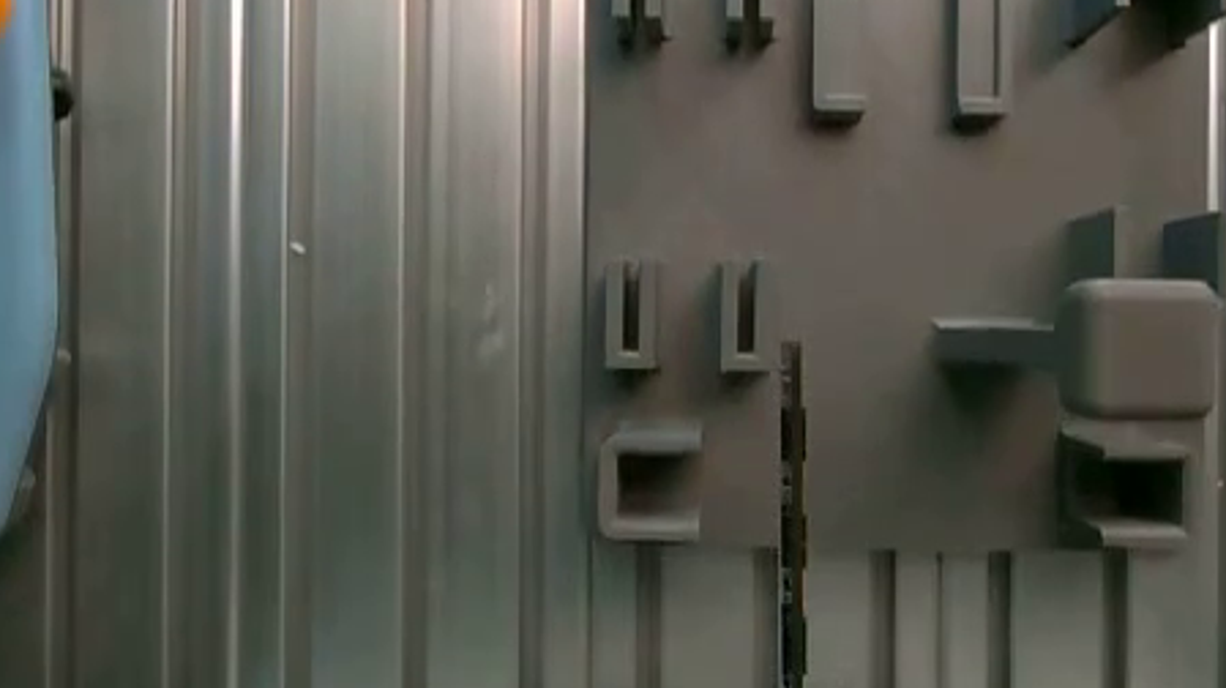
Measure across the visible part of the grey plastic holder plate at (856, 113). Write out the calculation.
Real size ≈ 19.0 cm
Edge pixels: (589, 222), (1165, 226)
Apparent size = √((1165 − 589)² + (226 − 222)²) = 576 px
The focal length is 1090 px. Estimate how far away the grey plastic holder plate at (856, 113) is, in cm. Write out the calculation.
Depth = focal length × real size ÷ apparent size = 1090 × 19.0 ÷ 576 = 36.0 cm
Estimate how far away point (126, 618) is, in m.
0.360
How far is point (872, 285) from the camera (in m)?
0.357
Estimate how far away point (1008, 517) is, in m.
0.359
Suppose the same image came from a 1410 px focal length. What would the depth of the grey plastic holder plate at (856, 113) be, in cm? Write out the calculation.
Depth = focal length × real size ÷ apparent size = 1410 × 19.0 ÷ 576 = 46.5 cm
